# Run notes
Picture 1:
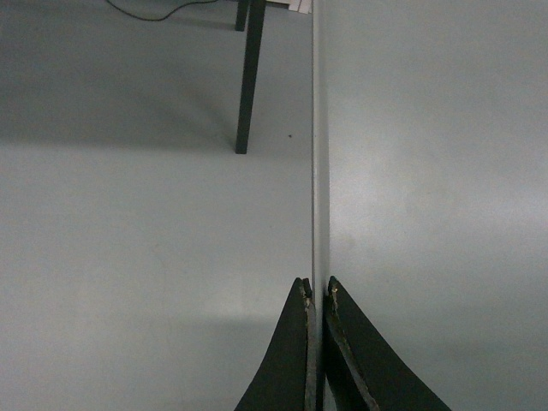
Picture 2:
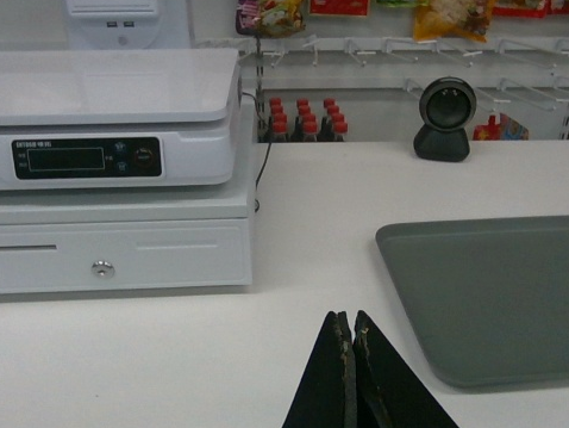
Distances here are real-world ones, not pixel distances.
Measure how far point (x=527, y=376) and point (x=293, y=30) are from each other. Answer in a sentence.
The Euclidean distance from point (x=527, y=376) to point (x=293, y=30) measures 37.8 in.
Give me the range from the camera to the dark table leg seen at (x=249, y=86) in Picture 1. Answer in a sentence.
Relative to the camera, the dark table leg seen at (x=249, y=86) in Picture 1 sits at a depth of 36.7 in.
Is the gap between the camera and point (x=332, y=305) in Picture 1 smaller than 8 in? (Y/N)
Y
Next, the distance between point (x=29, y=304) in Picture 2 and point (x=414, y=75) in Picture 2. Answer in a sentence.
The Euclidean distance from point (x=29, y=304) in Picture 2 to point (x=414, y=75) in Picture 2 measures 41.9 in.
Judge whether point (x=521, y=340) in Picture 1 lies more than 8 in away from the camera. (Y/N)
N
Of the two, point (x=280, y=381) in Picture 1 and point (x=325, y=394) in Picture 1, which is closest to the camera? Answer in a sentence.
Of point (x=280, y=381) in Picture 1 and point (x=325, y=394) in Picture 1, the lower depth value goes to point (x=280, y=381) in Picture 1.
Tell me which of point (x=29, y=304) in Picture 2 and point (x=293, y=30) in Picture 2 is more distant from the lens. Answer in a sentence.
Comparing point (x=29, y=304) in Picture 2 with point (x=293, y=30) in Picture 2, the object at greater depth is point (x=293, y=30) in Picture 2.
